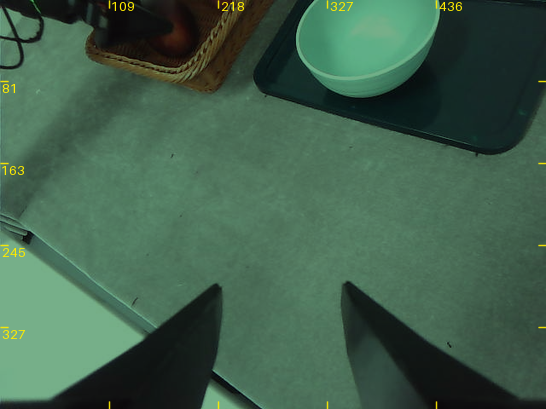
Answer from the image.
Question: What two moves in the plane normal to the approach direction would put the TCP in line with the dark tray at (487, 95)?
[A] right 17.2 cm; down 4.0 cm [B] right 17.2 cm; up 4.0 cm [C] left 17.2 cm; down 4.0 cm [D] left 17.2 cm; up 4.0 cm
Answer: [B]

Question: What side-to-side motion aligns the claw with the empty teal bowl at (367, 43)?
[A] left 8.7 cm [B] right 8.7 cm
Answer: [B]

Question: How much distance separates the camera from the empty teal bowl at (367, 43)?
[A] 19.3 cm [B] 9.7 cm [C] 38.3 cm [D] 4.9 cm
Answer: [C]

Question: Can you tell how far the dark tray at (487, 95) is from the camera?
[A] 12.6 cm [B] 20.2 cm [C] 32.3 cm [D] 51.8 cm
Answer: [C]

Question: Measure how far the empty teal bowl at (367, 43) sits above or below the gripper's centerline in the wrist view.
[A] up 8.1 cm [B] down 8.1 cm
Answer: [A]

